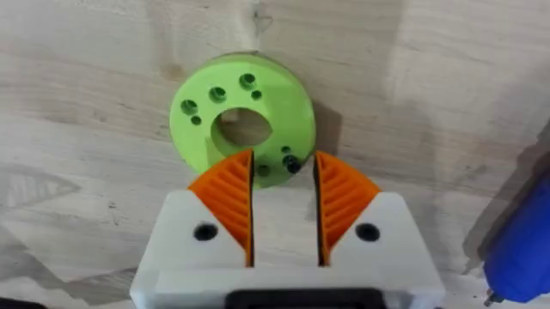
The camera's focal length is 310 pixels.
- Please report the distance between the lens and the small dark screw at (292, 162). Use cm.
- Roughly 20.8 cm.
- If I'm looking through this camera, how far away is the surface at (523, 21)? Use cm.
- Roughly 16.7 cm.
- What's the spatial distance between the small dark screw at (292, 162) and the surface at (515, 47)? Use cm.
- Roughly 14.3 cm.
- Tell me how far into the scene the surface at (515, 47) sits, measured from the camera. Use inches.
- Roughly 6.9 in.
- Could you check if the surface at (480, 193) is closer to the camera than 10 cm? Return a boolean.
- False
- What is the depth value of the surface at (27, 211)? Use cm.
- Roughly 26.4 cm.
